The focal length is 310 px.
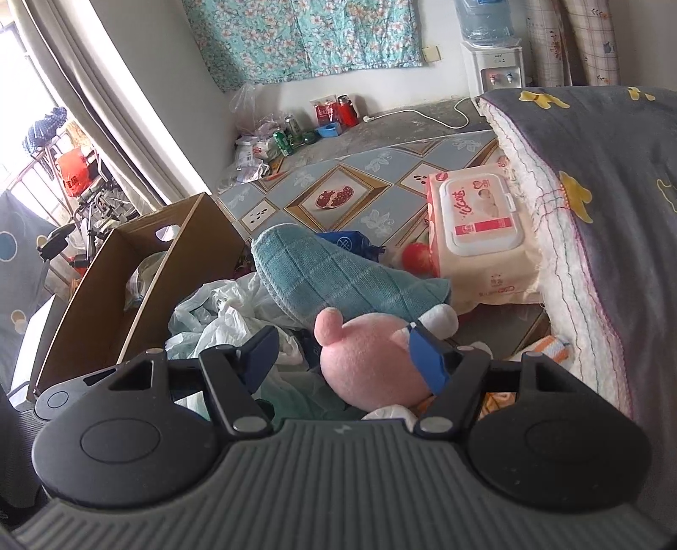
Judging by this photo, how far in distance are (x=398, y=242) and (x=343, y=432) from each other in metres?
0.346

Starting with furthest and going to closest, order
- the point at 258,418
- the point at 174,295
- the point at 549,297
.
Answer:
the point at 174,295
the point at 549,297
the point at 258,418

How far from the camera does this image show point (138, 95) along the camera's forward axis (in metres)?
1.197

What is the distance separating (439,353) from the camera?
92mm

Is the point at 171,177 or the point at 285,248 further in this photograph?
the point at 171,177

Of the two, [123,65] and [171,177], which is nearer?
[123,65]

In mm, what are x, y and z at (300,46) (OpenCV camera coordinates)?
(-249, -1179, 1466)

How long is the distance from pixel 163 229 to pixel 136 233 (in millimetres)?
82

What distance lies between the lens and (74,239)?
5.524ft

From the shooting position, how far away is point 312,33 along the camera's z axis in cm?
140.3

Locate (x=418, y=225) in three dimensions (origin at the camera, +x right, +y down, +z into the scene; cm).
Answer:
(9.3, -4.3, 39.7)

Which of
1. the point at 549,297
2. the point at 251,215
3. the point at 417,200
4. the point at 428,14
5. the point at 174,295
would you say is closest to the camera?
the point at 549,297

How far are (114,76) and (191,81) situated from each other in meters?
0.502

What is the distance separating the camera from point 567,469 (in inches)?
1.46

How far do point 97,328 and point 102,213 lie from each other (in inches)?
65.17

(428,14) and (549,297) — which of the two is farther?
(428,14)

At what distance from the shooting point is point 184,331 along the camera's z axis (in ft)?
0.926

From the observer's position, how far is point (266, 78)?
163.1 centimetres

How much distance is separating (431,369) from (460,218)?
0.243 meters

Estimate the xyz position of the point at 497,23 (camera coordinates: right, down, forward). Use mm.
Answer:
(681, -1058, 1005)

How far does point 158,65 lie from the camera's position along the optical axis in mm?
1249

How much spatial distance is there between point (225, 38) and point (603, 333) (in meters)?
2.045

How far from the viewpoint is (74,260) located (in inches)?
57.37
